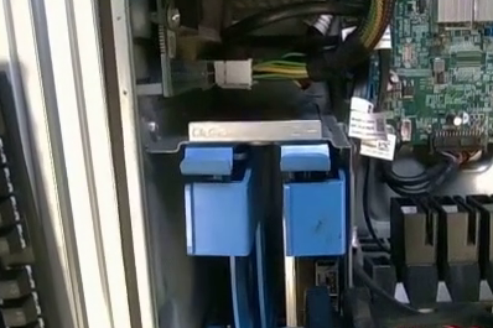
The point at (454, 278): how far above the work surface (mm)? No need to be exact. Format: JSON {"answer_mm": 95}
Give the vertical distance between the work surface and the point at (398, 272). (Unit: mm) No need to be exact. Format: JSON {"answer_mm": 89}
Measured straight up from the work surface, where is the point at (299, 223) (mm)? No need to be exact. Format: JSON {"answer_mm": 156}
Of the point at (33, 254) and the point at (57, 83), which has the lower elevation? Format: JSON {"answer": "point at (57, 83)"}
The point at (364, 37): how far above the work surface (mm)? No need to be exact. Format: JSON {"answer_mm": 88}
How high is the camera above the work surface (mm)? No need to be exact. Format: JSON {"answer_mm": 316}
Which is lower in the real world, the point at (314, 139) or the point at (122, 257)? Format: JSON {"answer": "point at (122, 257)"}
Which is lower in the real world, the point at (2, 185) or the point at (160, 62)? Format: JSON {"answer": "point at (2, 185)"}
